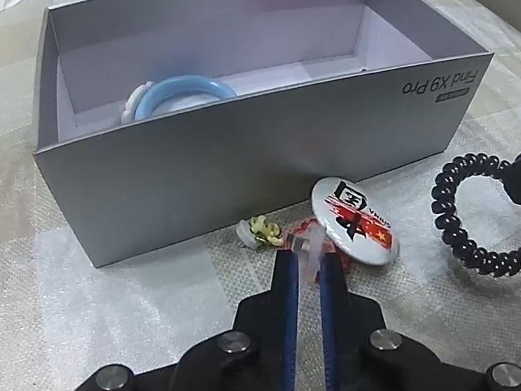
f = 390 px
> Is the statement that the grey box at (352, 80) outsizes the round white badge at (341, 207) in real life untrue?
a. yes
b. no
b. no
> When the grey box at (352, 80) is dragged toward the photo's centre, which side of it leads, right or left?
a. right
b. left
b. left
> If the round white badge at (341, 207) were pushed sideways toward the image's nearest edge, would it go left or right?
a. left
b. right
b. right
